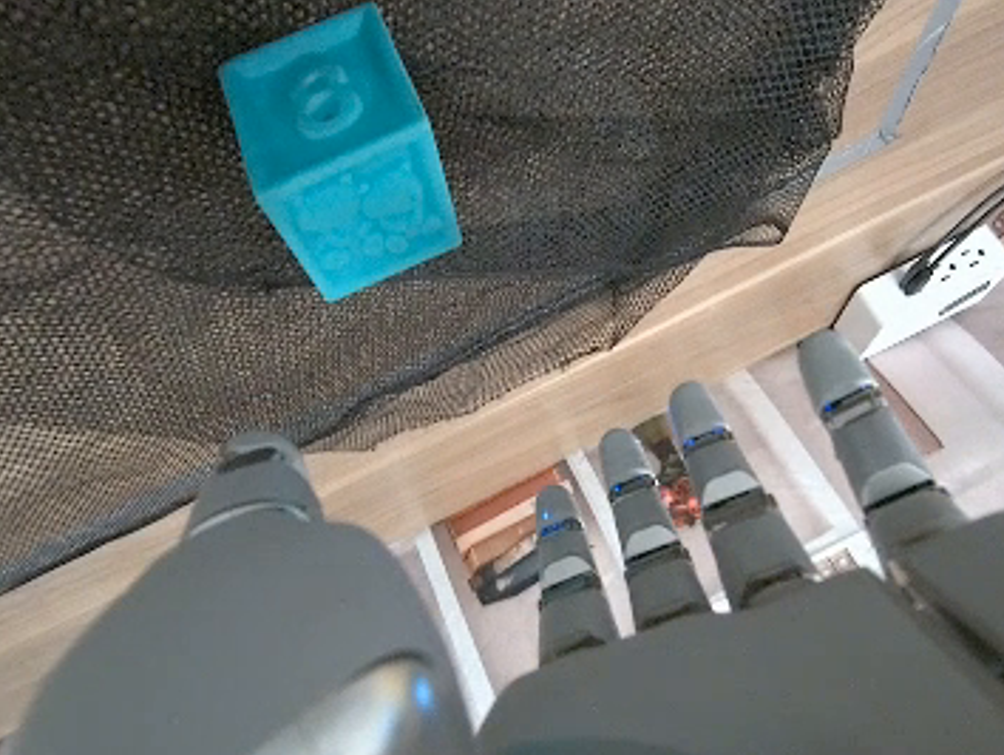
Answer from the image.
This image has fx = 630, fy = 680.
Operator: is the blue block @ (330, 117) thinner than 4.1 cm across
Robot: no
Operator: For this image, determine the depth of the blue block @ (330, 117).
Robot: ~195 mm
